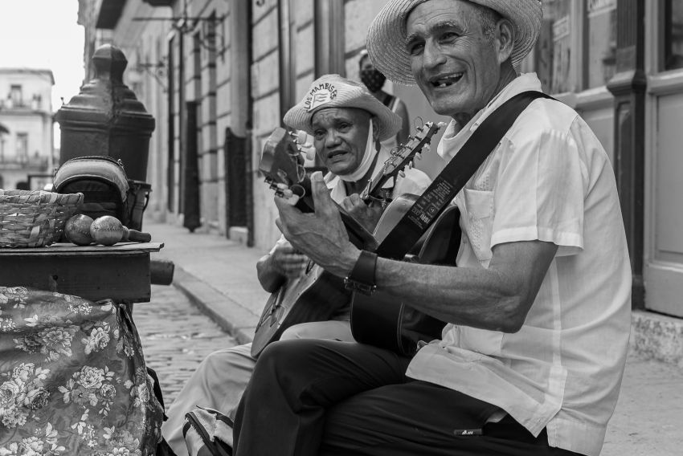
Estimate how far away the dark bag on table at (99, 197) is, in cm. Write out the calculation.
Edge pixels: (54, 174), (148, 201)
Physical span ≈ 34.3 cm
Apparent span = √((148 − 54)² + (201 − 174)²) = 98 px
Focal length ≈ 1020 px
Depth = focal length × physical span / apparent span = 1020 × 34.3 / 98 = 357.0 cm
